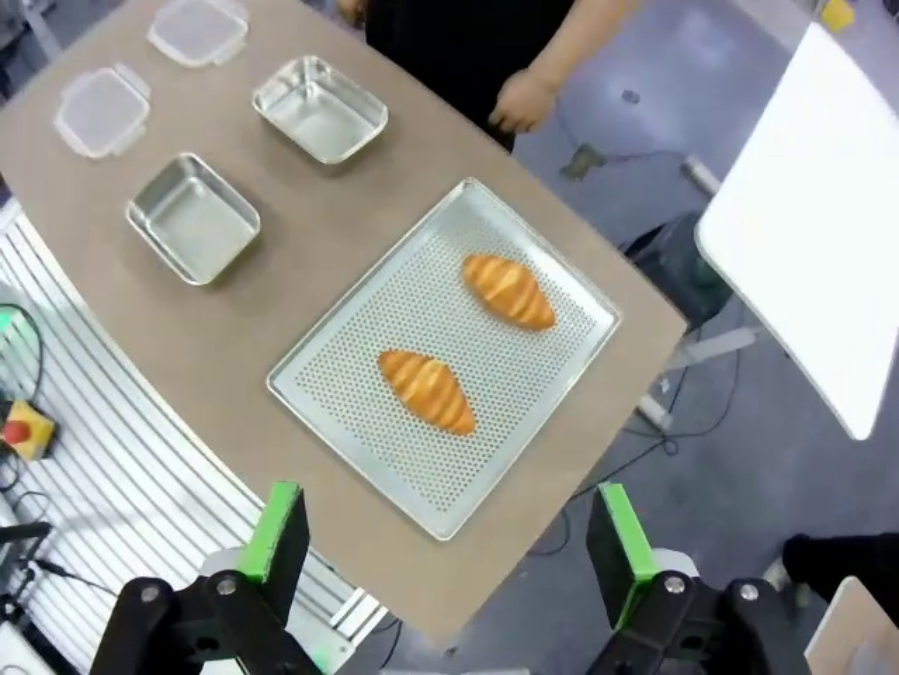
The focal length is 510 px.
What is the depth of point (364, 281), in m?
0.661
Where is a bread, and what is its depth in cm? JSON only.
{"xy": [426, 386], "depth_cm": 60.5}
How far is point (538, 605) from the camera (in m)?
1.469
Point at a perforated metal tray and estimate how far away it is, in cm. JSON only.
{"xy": [413, 303], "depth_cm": 67.0}
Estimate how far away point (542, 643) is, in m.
1.443
